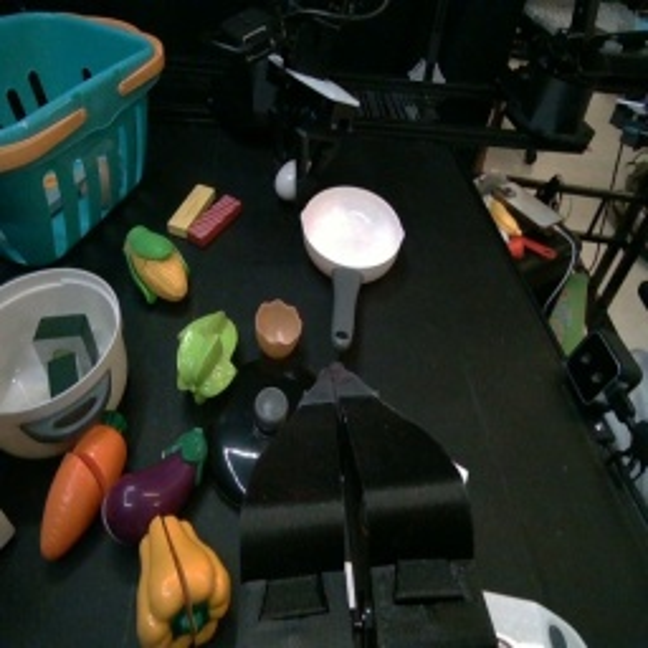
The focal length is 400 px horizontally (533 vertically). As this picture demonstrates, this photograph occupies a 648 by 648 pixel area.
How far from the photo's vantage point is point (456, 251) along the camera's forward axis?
1.576 feet

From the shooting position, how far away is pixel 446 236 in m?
0.496

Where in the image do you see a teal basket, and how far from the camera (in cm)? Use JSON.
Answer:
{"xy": [64, 127], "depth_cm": 32.1}

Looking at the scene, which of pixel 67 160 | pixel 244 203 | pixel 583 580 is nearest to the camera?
pixel 583 580

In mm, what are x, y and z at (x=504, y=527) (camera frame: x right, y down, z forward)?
(136, 114, 297)

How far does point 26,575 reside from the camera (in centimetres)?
24.2

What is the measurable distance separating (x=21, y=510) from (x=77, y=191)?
22.2 centimetres

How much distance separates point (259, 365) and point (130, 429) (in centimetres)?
10.6

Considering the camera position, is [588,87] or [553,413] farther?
[588,87]

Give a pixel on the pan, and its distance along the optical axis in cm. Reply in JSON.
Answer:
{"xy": [353, 229], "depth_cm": 45.8}

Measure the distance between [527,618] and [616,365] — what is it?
0.667 feet

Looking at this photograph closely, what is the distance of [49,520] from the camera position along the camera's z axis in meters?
0.236

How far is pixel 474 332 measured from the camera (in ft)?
1.339

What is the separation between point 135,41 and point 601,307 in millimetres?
1785

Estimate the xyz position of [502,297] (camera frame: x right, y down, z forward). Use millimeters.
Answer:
(199, -25, 445)

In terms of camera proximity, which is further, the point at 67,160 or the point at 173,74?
the point at 173,74

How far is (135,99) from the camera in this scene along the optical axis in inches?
15.66

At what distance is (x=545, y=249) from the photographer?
0.797 metres

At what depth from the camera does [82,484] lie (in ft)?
0.804
